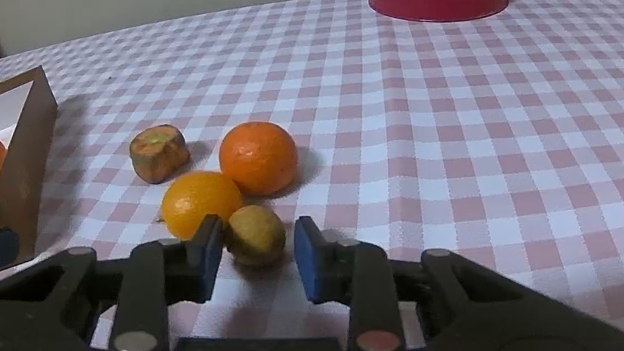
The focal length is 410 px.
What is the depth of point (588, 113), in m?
0.190
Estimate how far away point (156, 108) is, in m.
0.317
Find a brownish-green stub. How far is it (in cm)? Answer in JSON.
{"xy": [159, 153], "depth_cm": 22.3}
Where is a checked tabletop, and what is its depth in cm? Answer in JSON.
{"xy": [490, 139], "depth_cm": 19.8}
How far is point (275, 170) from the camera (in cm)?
19.0
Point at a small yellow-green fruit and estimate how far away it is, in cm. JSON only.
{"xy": [256, 236], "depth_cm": 15.0}
